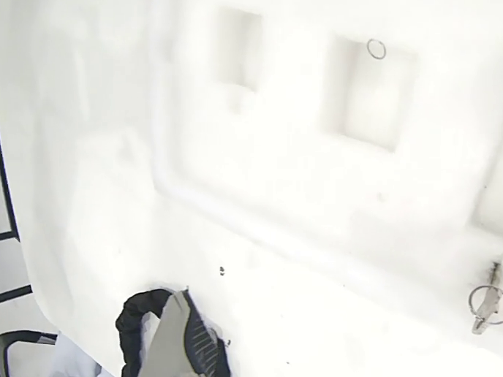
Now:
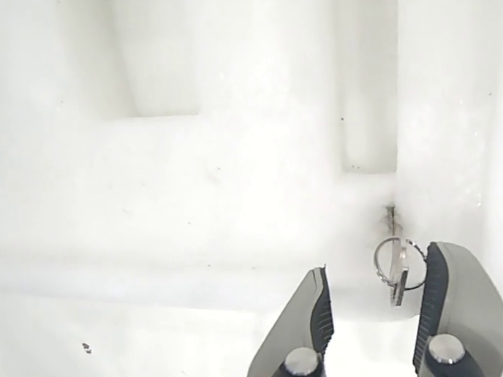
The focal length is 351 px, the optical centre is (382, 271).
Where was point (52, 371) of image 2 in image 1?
[185, 276]
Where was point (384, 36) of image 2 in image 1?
out of view
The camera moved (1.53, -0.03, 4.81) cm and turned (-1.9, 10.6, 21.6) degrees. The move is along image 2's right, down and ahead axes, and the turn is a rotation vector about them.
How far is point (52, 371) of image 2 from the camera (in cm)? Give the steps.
In image 1: (185, 276)
Lens distortion: too large to triangulate
Depth by eye ≈ 26.7 cm
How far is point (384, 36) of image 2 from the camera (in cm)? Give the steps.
In image 1: out of view, so can't triangulate
Depth by eye ≈ 11.1 cm
